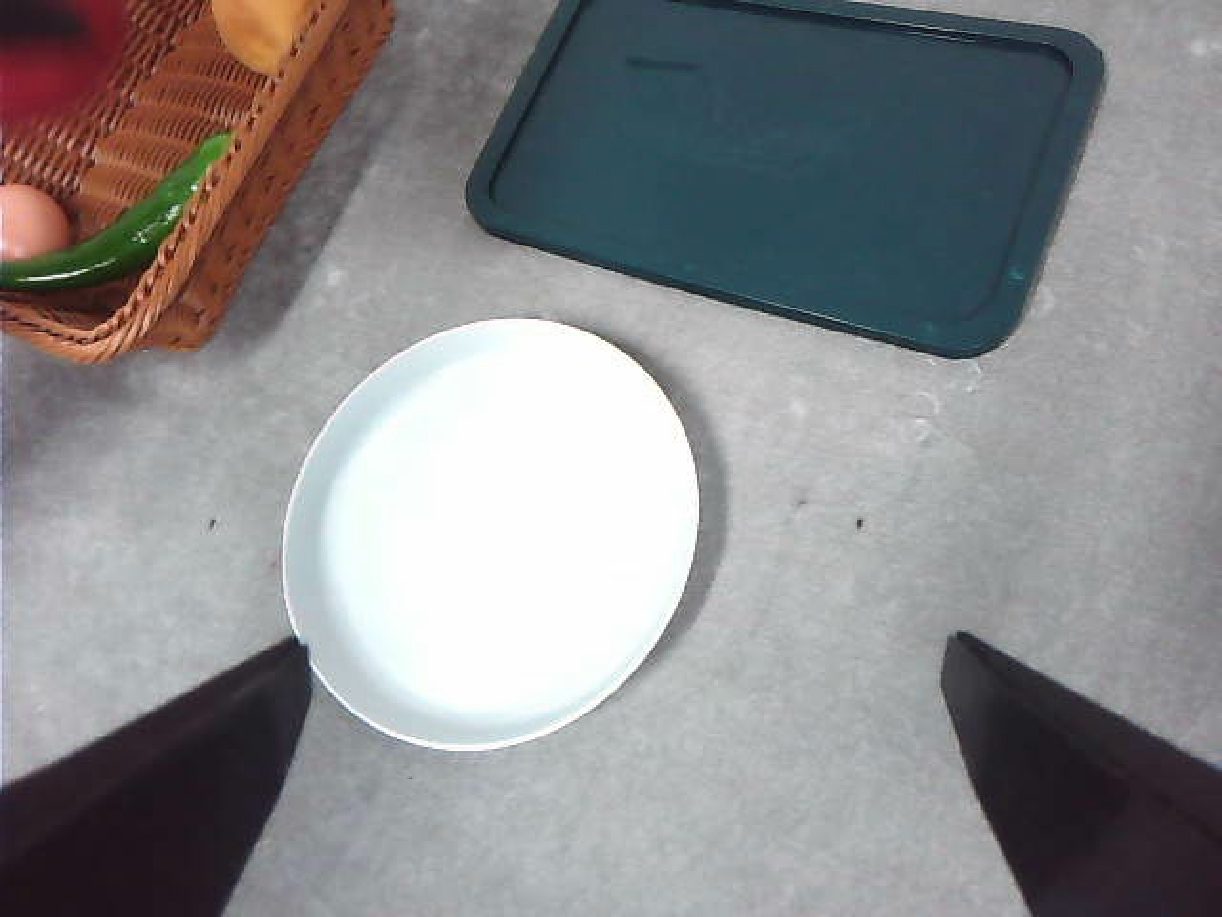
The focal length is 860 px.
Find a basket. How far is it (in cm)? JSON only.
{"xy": [182, 172], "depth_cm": 42.1}
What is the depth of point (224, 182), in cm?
40.6
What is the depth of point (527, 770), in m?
0.347
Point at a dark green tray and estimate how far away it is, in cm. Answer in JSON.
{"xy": [791, 163], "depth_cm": 40.5}
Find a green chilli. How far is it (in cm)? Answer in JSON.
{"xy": [119, 234], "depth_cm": 41.6}
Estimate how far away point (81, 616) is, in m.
0.424
